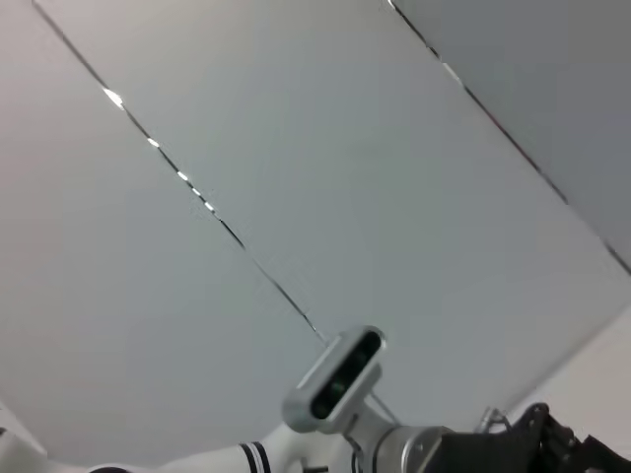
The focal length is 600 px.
Q: I want the one farther from the camera, the point at [577, 426] or the point at [300, 88].
A: the point at [300, 88]
Q: Please report how much more distance separates the camera from the point at [107, 182] than from the point at [578, 40]. In centimeters, please. A rough figure will do.
A: approx. 17cm
Q: camera to the point at [211, 257] distance pls
In centimeters, please. A rough figure will do.
A: approx. 85cm
Q: Estimate depth: the point at [223, 348]. In centimeters, please. A rough figure will do.
A: approx. 85cm
Q: Could you estimate how far the point at [384, 121] is from the camera? In centimeters, please. A rough figure will do.
A: approx. 88cm
